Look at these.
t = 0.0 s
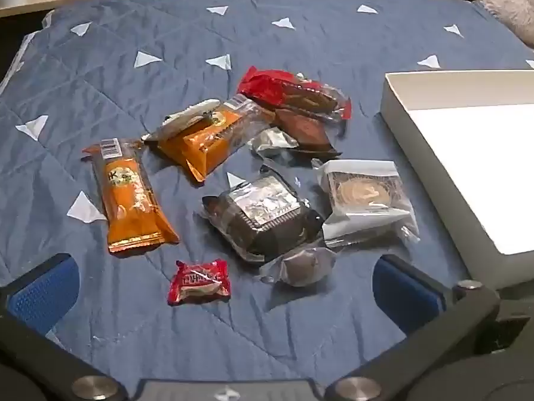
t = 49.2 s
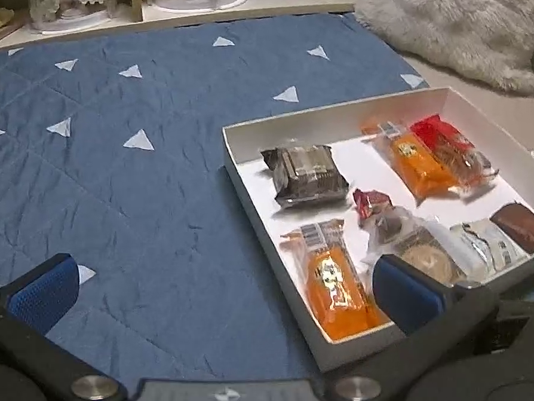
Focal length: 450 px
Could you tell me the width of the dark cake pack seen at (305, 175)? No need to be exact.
I'd say 68 millimeters.
